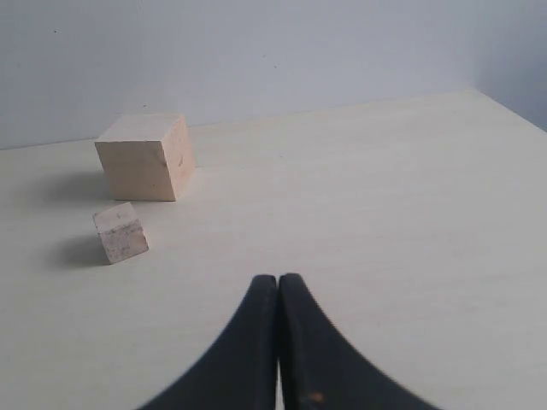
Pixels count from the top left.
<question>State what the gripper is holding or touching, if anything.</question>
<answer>The gripper isn't holding or touching anything that can be seen.</answer>
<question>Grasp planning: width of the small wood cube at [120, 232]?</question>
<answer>37 mm</answer>
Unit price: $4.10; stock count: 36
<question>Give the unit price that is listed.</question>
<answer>The unit price is $4.10.</answer>
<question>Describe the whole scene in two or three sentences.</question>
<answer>Two pale, wood-coloured blocks, one larger than the other, sit on the left side of a light tabletop. The rest of the surface is empty, with a plain pale background behind it. A dark gripper reaches in from the bottom edge of the photo.</answer>
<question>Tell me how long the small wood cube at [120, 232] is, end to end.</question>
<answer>52 mm</answer>
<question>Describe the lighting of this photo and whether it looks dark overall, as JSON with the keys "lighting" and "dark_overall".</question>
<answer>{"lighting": "soft and even", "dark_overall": false}</answer>
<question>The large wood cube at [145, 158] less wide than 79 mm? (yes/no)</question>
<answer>no</answer>
